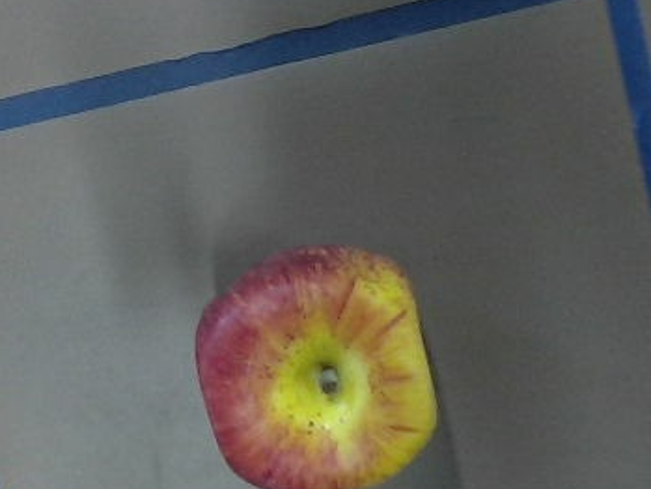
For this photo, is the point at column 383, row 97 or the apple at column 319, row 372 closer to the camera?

the apple at column 319, row 372

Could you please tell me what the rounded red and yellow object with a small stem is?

It is an apple.

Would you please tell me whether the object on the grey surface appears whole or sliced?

It appears to be whole.

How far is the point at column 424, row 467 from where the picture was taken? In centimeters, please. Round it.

around 29cm

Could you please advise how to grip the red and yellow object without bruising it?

Gently, around its sides

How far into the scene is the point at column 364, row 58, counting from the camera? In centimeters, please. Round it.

around 28cm

